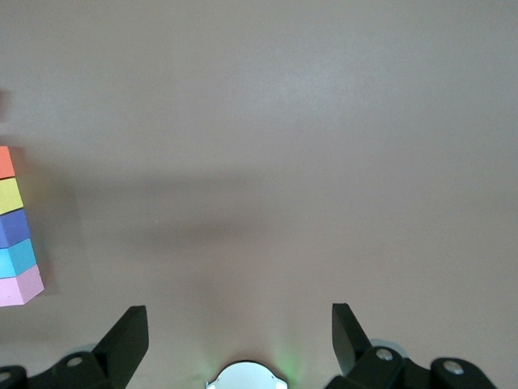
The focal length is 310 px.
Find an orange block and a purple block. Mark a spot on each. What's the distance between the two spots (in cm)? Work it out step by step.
Orange block: at (6, 164), depth ≈ 60.0 cm
Purple block: at (14, 231), depth ≈ 60.9 cm
Difference in the image plane ≈ 13.1 cm
Depth difference = 60.9 − 60.0 = 0.9 cm
Straight-line distance = √(difference in the image plane² + depth difference²) = √(13.1² + 0.9²) = 13.1 cm
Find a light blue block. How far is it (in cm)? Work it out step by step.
Position in the image: (17, 258)
Edge pixels: (12, 246), (19, 274)
Size in the image = √((19 − 12)² + (274 − 246)²) = 29 px
True size ≈ 5.7 cm
Distance from the camera = focal length × true size / size in the image = 310 × 5.7 / 29 = 60.9 cm
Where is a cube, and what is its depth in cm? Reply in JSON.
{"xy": [19, 289], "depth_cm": 61.1}
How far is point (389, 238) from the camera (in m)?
0.652
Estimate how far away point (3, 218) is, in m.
0.585
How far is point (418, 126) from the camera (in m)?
0.602
